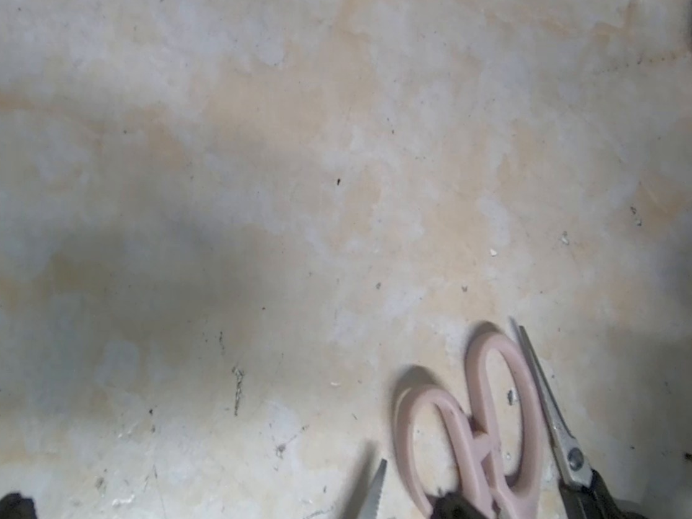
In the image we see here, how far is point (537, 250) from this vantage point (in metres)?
0.228

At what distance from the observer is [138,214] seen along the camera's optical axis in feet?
0.448

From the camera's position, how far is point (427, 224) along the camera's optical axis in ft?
0.651

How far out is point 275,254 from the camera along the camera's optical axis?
0.528ft

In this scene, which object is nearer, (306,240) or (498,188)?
(306,240)

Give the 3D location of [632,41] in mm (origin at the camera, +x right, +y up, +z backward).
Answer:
(152, 112, -279)

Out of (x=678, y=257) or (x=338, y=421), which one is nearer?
(x=338, y=421)

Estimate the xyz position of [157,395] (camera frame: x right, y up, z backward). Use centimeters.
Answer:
(-6.6, -4.5, -13.3)

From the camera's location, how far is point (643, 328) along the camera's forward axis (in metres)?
0.258

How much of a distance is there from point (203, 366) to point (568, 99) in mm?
224

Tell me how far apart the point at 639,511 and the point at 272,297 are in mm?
216

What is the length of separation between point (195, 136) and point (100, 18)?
0.169 ft

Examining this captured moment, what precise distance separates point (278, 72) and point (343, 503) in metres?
0.163

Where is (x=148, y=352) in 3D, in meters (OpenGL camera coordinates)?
(-0.069, -0.031, -0.133)

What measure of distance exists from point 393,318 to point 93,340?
119mm

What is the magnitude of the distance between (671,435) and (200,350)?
0.251 metres

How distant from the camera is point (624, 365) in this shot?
0.816ft

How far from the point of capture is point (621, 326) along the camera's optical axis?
0.823 ft

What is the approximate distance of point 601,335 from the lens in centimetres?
24.3

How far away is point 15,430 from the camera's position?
0.361 ft

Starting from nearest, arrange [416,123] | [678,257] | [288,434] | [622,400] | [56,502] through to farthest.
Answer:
[56,502] → [288,434] → [416,123] → [622,400] → [678,257]

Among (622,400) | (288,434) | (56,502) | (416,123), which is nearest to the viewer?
(56,502)
